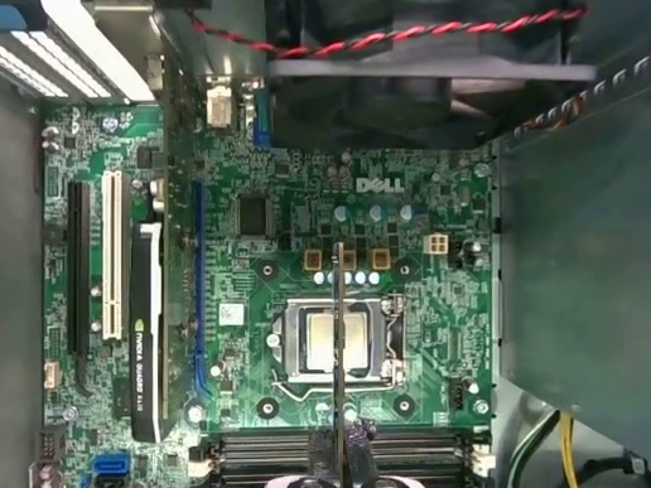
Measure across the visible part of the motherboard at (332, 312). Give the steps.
True size ~ 24.2 cm
Edges: (44, 312), (490, 312)
Size in the image = 490 - 44 = 446 px
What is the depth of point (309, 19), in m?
0.13
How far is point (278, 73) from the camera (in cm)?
12.9
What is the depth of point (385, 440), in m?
0.27
